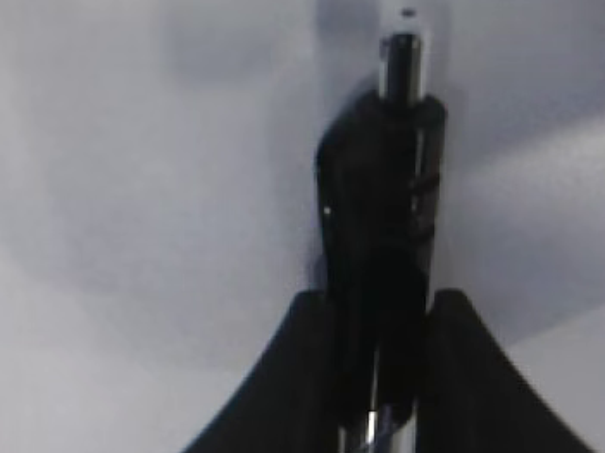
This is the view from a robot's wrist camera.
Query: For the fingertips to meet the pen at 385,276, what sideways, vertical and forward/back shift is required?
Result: right by 0.1 centimetres, up by 1.3 centimetres, back by 0.9 centimetres
